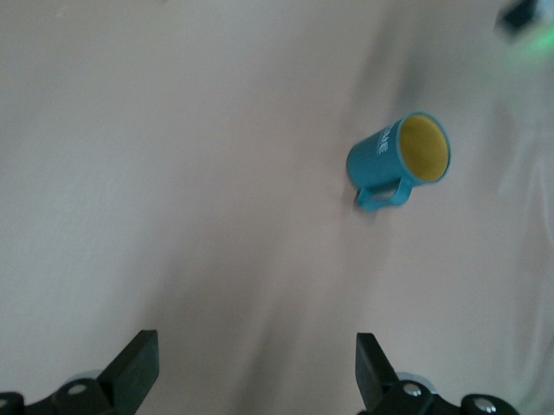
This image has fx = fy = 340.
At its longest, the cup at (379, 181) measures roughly 0.12 m.
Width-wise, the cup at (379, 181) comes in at 0.07 m.
